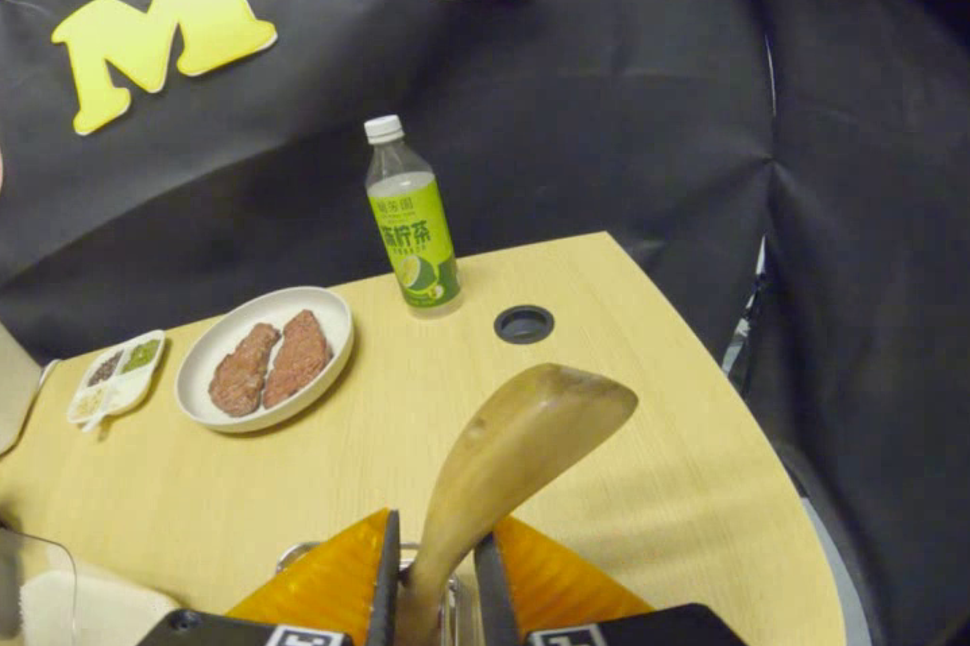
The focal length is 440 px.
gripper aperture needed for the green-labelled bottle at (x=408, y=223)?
About 0.060 metres, judging by the image.
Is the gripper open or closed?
Closed around a utensil's handle
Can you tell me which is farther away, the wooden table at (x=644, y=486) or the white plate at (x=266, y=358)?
The white plate lies farther out.
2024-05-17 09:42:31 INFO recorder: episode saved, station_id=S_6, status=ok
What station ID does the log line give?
The station ID is S_6.
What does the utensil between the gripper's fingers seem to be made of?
It seems to be made of wood.
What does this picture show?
A gripper with orange fingers holds a spatula over a light table with a plate of meat, a small dish of seasonings and a bottled drink, in front of a black backdrop.
